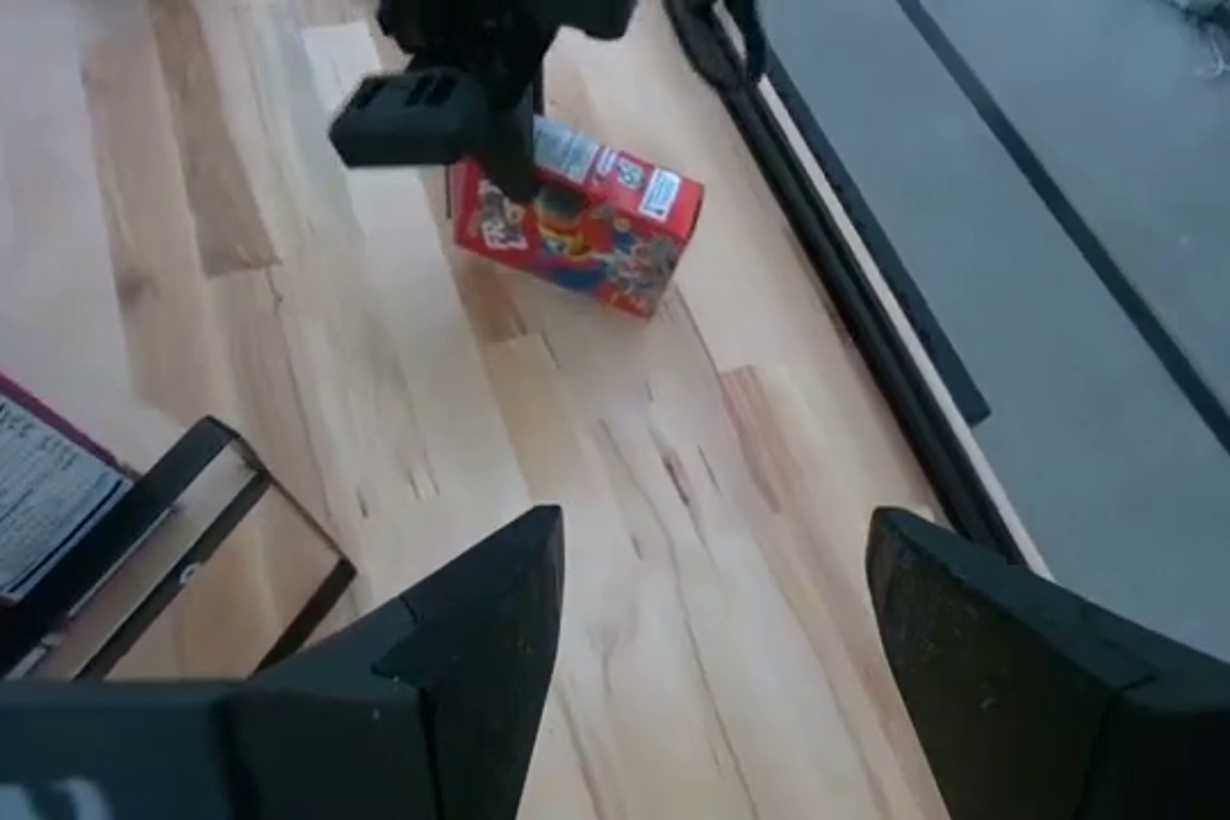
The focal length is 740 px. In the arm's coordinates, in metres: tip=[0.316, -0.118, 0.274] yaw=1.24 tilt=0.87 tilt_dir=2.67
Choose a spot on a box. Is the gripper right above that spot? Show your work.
Box: at (600, 238)
Where the gripper would land: (577, 732)
Offset right in the image ≈ -0.006 m, ignoring height (the point only appears right of the landing spot because of the viewpoint)
Offset up in the image ≈ 0.244 m
Image right, in the arm's axes = (cos(yaw), sin(yaw)) = (cos(1.24), sin(1.24)) = (0.325, 0.946)
Image up, in the arm's axes = (-sin(yaw), cos(yaw)) = (-0.946, 0.325)
Move = offset right × image right + offset up × image up = -0.006 × (0.325, 0.946) + 0.244 × (-0.946, 0.325) = (-0.233, 0.074) m
Goal = tip + move = (0.316, -0.118) + (-0.233, 0.074) = (0.083, -0.044) m
Length of the move = √((-0.233)² + 0.074²) = 0.244 m
Lined up (within 0.02 m)? 0.244 ≥ 0.02, so no
